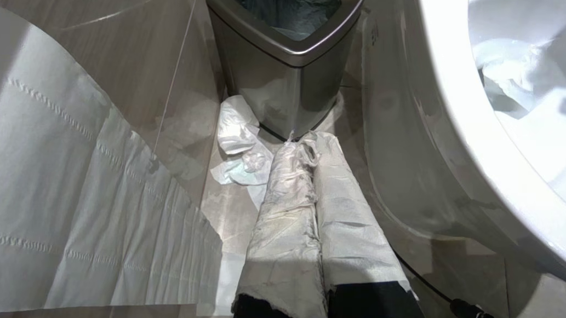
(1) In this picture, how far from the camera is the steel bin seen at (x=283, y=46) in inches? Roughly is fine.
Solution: Looks like 20 inches.
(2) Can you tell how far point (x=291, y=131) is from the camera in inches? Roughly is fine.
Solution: It's about 28 inches away.
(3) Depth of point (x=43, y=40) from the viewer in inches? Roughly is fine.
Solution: That's 5 inches.
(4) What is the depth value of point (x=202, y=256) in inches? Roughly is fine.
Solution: Around 17 inches.
